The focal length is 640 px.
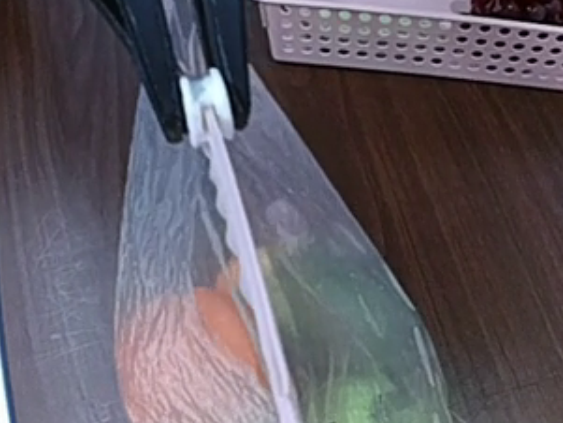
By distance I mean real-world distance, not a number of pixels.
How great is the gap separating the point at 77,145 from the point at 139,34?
390 millimetres

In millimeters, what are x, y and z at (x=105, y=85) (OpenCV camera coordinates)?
(-149, -104, 516)

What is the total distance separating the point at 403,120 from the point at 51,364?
0.317 meters

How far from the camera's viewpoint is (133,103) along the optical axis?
50.5cm

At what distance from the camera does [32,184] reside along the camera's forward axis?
478 mm

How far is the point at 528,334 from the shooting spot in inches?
15.89

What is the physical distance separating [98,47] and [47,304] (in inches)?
9.20

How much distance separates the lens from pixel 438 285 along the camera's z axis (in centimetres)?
42.4

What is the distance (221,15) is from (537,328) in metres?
0.355

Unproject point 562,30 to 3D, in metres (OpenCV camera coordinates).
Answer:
(0.202, -0.126, 0.412)

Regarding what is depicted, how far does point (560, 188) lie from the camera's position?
0.448 m

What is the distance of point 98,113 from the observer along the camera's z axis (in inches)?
19.82

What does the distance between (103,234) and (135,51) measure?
13.57 inches

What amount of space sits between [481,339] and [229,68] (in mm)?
332

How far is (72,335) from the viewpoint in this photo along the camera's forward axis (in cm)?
42.4

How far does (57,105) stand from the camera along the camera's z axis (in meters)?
0.510

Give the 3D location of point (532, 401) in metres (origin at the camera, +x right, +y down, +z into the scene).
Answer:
(0.162, 0.129, 0.384)

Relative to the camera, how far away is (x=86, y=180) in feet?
1.565
